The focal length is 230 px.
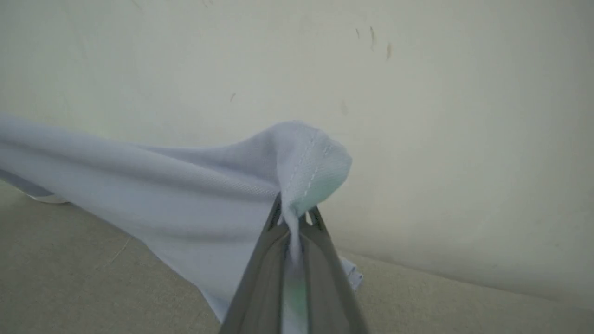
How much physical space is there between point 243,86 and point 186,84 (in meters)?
0.085

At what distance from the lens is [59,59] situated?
348 millimetres

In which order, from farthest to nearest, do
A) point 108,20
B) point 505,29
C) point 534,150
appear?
point 108,20 > point 534,150 > point 505,29

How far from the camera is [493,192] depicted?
306mm

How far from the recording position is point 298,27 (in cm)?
26.4

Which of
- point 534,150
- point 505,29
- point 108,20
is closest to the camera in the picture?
point 505,29

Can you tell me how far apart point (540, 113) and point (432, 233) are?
0.219 meters

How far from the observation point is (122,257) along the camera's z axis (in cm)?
25.1

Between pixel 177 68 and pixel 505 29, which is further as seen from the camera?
pixel 177 68

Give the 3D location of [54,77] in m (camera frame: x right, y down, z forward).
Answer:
(-0.406, -0.149, 0.364)

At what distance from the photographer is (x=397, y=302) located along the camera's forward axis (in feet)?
0.784

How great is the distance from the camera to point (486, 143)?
0.889 feet

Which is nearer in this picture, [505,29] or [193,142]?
[505,29]

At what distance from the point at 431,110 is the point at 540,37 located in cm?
11.3

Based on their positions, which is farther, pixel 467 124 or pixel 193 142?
pixel 193 142

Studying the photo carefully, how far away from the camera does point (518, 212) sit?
1.028ft

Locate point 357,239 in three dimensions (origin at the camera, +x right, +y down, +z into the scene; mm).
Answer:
(112, 134, 417)

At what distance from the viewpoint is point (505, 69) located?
225mm

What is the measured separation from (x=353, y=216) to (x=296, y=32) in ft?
0.945

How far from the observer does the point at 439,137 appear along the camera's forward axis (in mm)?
280

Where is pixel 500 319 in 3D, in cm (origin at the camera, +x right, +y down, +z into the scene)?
(21.6, 16.2, 22.7)

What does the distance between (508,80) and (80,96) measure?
1.978 feet

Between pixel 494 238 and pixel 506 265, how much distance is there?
73 millimetres
